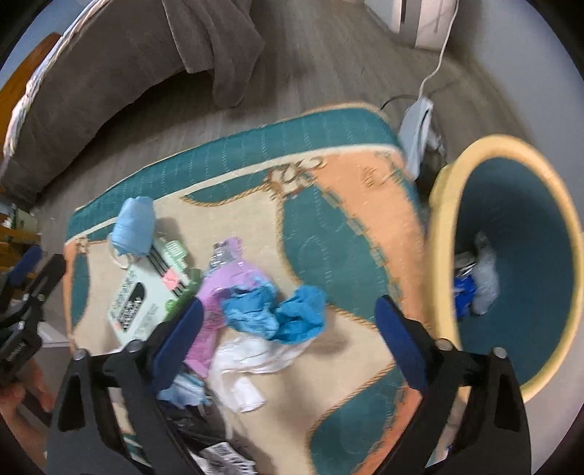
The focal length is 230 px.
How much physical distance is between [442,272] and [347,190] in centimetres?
9.6

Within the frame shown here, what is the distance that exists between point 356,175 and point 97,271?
338mm

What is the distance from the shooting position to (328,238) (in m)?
0.17

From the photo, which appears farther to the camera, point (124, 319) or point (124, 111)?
point (124, 111)

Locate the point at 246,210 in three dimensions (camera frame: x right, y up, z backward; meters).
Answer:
(-0.036, 0.025, -0.188)

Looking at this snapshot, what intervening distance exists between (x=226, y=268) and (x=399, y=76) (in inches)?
26.75

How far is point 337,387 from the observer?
0.467 ft

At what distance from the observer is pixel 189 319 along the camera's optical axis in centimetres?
8.9

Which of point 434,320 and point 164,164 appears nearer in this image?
point 434,320

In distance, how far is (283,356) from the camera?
158 mm

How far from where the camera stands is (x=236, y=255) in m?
0.18

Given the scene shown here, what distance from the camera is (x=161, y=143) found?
56.6cm

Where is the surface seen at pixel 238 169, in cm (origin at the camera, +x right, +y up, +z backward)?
(-4.5, 6.3, -19.2)

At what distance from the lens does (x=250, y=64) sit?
50.9cm

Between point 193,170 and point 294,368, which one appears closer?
point 294,368

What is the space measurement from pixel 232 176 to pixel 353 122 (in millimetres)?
123

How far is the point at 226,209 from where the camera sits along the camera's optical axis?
0.631 feet
